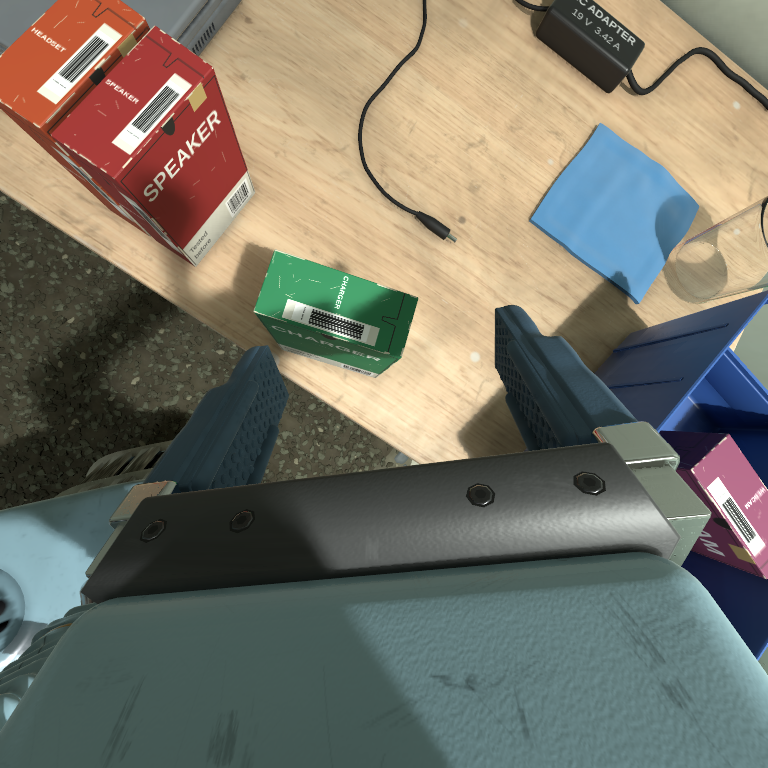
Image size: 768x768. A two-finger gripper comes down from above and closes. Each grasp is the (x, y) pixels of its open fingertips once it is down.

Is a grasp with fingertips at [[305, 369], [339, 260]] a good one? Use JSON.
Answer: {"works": true}

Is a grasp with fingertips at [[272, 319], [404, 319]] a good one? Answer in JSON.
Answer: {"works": false, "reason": "too_narrow"}

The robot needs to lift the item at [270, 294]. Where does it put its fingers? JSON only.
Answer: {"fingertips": [[313, 378], [361, 261]]}

